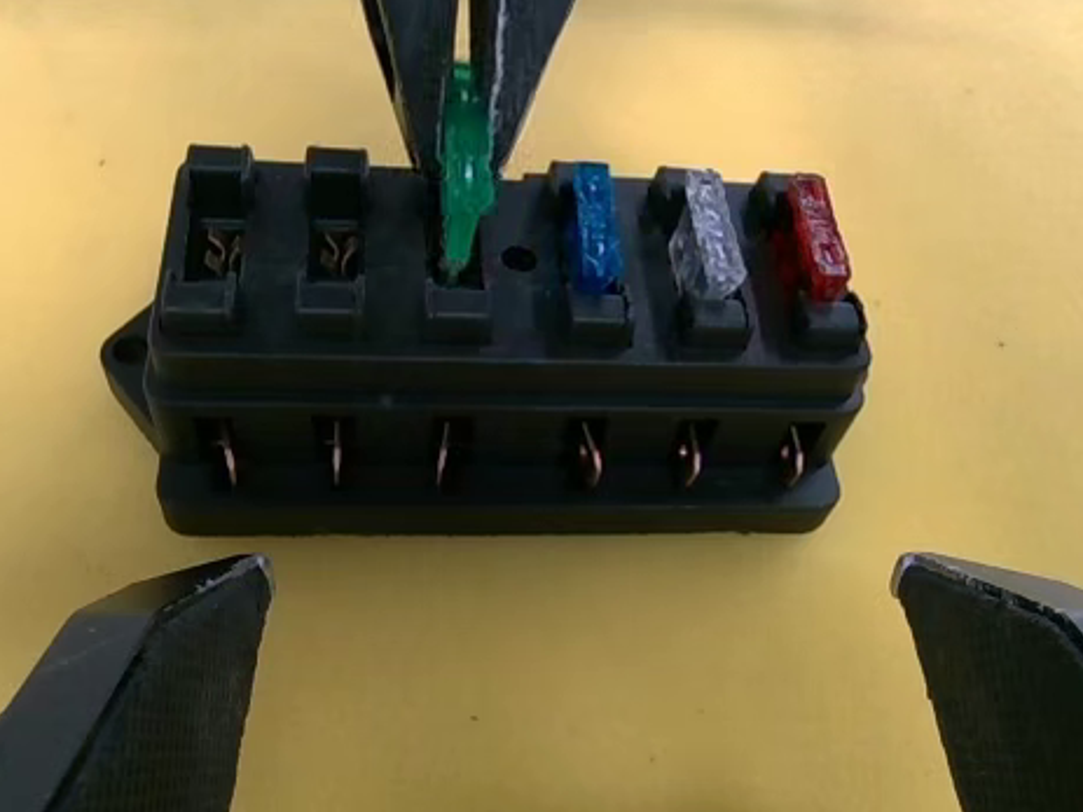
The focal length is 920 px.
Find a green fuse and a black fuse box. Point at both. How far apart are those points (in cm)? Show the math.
Green fuse: at (464, 129), depth ≈ 9.8 cm
Black fuse box: at (323, 387), depth ≈ 11.1 cm
Offset in the image plane ≈ 3.1 cm
Depth offset = 11.1 − 9.8 = 1.3 cm
Total distance = √(offset in the image plane² + depth offset²) = √(3.1² + 1.3²) = 3.4 cm
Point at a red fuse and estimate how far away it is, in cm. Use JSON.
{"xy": [817, 239], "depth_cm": 11.8}
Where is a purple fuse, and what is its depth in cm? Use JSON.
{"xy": [595, 223], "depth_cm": 11.4}
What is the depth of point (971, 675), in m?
0.085
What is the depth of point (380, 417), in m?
0.114
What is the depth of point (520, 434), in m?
0.118
